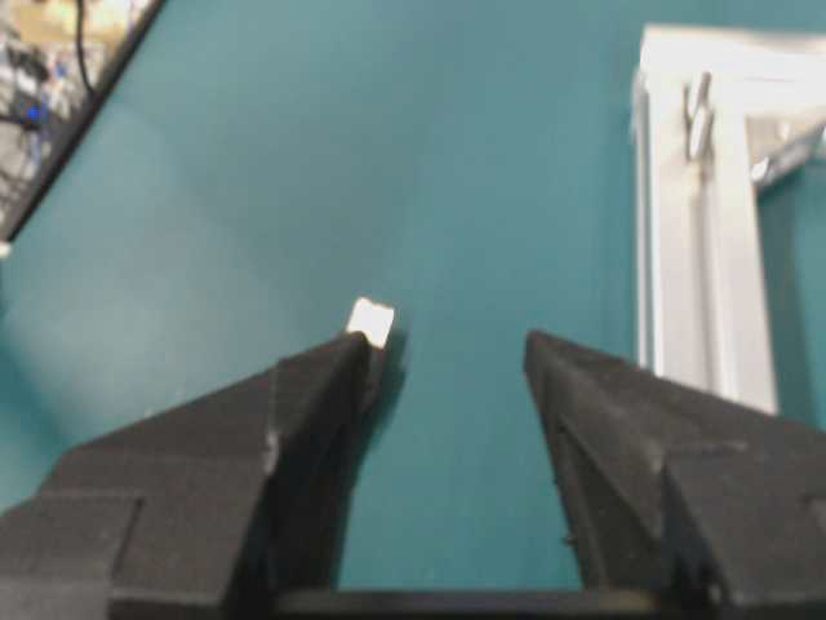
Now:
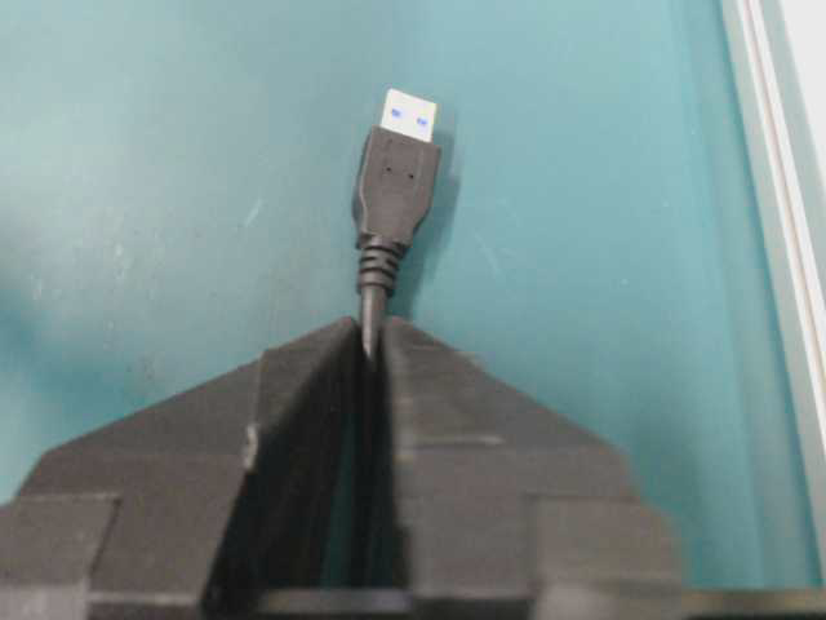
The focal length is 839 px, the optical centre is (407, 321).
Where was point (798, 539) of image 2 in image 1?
out of view
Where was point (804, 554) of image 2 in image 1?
out of view
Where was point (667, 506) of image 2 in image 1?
out of view
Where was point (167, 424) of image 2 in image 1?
on the gripper
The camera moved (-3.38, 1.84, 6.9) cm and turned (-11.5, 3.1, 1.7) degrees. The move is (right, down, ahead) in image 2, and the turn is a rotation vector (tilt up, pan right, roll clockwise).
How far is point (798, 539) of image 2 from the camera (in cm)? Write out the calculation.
In image 1: out of view, so can't triangulate
Depth by eye ~ 14.0 cm
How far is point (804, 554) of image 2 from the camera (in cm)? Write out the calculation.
In image 1: out of view, so can't triangulate
Depth by eye ~ 13.9 cm
